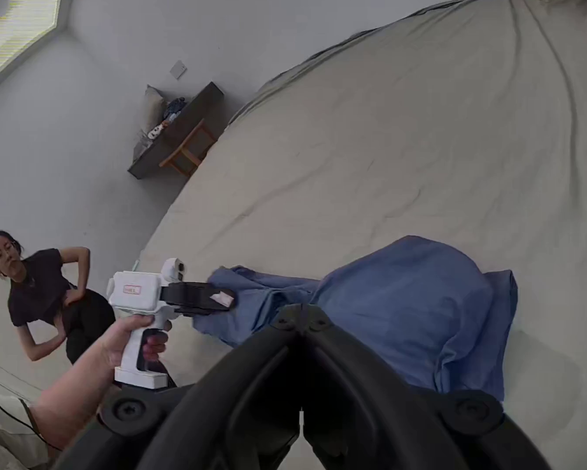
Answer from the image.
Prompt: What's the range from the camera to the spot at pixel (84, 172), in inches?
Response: Looks like 61.7 in.

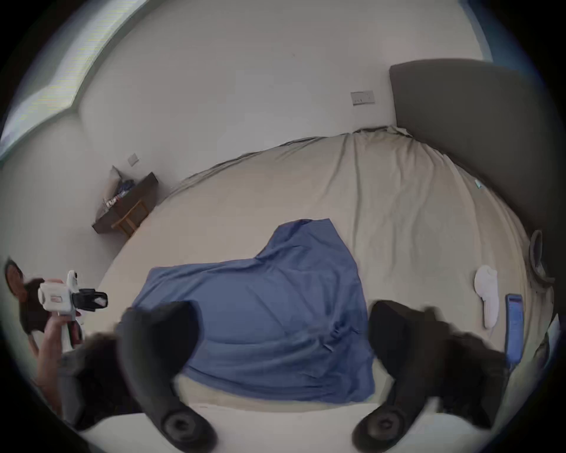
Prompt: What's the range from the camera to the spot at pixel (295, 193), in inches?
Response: Looks like 26.4 in.

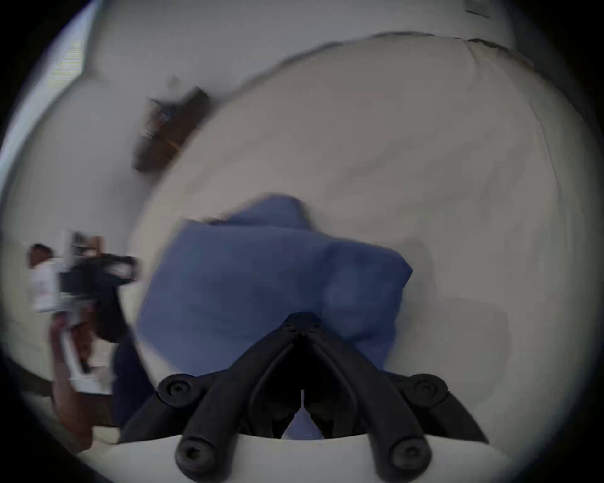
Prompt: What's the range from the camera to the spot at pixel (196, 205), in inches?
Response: Looks like 10.4 in.

